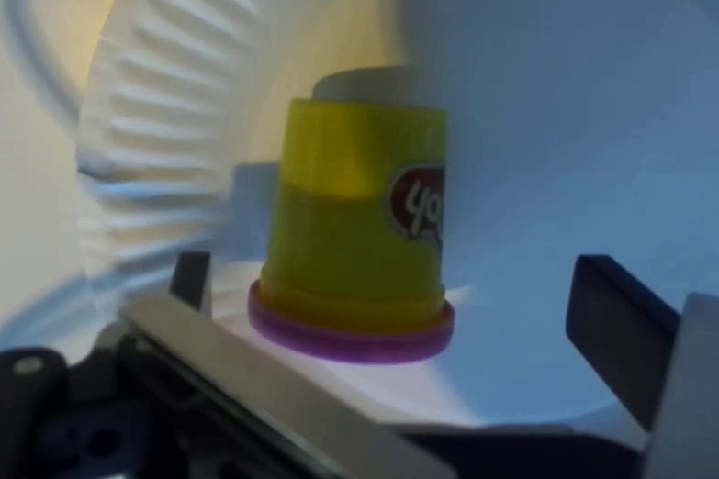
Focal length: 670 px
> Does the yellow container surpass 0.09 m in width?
no
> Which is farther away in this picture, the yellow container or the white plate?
The white plate is deeper.
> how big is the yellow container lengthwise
I make the yellow container about 0.054 m.
